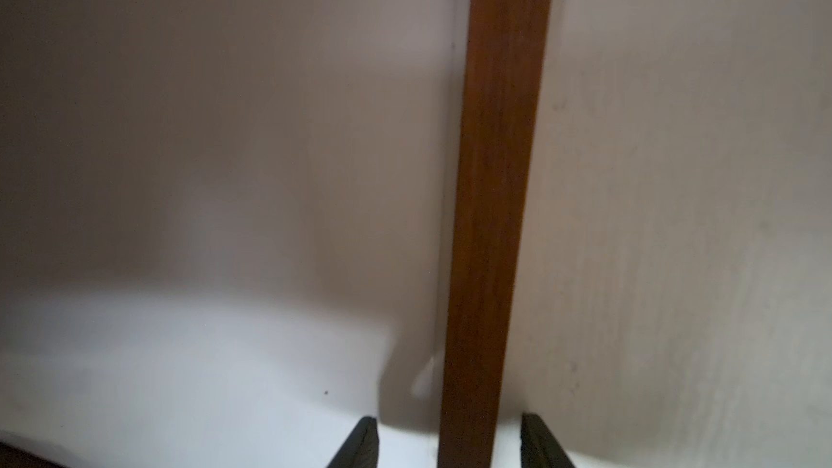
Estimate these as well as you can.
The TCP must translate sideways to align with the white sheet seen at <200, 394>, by 89 mm to the left.
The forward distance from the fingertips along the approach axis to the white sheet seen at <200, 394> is 22 mm.
